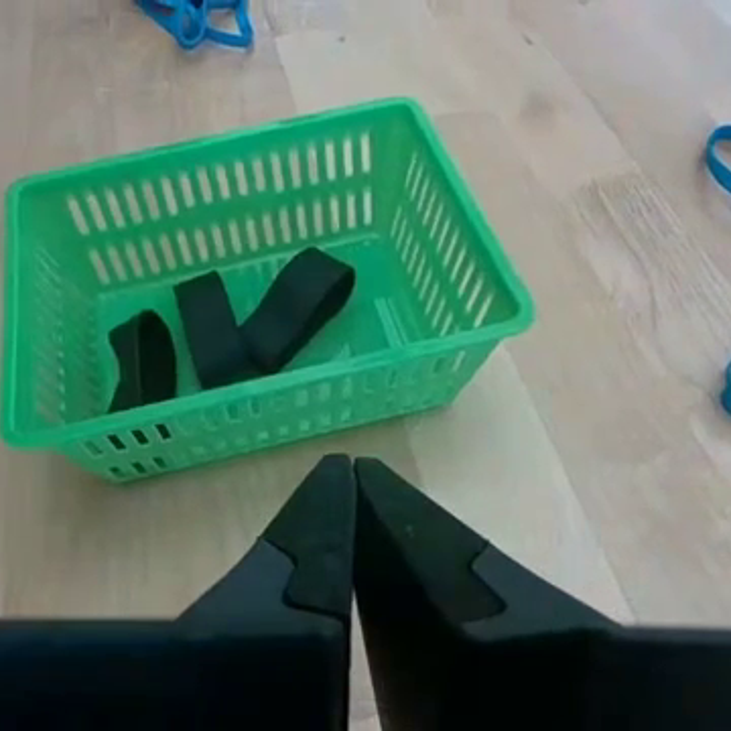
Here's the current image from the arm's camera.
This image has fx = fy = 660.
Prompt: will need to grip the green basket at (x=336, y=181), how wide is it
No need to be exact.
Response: about 6 inches

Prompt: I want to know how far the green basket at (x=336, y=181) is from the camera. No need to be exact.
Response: about 10 inches

